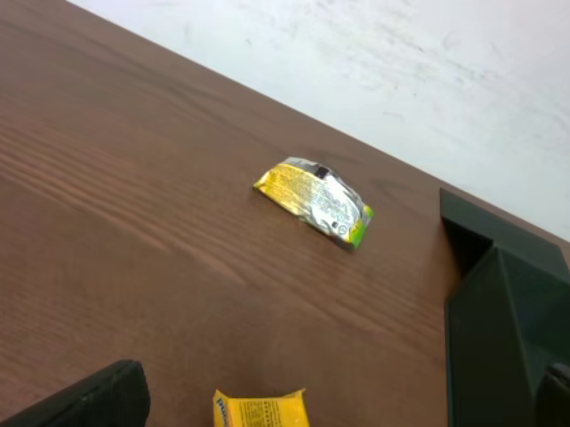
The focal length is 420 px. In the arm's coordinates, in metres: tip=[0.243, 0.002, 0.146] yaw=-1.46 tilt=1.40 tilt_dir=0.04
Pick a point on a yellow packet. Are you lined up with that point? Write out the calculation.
Yellow packet: at (262, 425)
Spot straight below the gripper: below the picture
Error right in the picture: about 0.015 m
Error up in the picture: about 0.059 m
Picture right, in the arm's axes = (cos(yaw), sin(yaw)) = (cos(-1.46), sin(-1.46)) = (0.111, -0.994)
Picture up, in the arm's axes = (-sin(yaw), cos(yaw)) = (0.994, 0.111)
Move = error right * picture right + error up * picture up = 0.015 * (0.111, -0.994) + 0.059 * (0.994, 0.111) = (0.060, -0.008) m
Goal = tip + move = (0.243, 0.002) + (0.060, -0.008) = (0.303, -0.006) m
Length of the move = sqrt(0.060^2 + (-0.008)^2) = 0.061 m
Lined up (within 0.02 m)? 0.061 >= 0.02, so no
